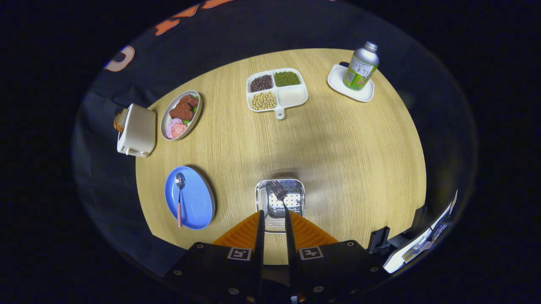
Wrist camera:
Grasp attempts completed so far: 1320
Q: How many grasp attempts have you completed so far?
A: 1320 grasp attempts
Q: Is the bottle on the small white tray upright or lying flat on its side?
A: Upright
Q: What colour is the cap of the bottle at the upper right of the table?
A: The bottle's cap is silver-grey.
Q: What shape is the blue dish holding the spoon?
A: Oval
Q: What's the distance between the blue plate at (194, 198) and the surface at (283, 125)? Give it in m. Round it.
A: 0.33 meters
